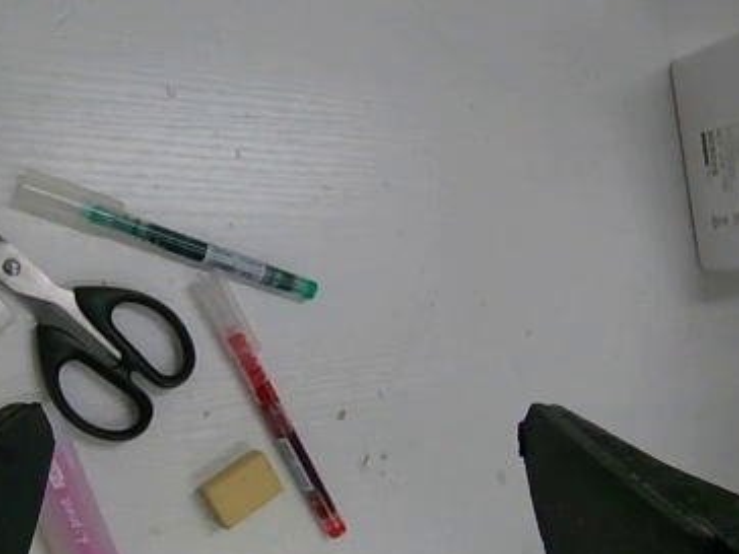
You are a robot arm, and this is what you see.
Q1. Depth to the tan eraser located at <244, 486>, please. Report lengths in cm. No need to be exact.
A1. About 36 cm.

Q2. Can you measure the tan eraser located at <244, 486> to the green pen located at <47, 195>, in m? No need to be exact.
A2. About 0.15 m.

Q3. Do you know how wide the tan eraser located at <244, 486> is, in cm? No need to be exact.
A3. About 3 cm.

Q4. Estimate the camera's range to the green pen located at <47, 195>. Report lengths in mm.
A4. About 329 mm.

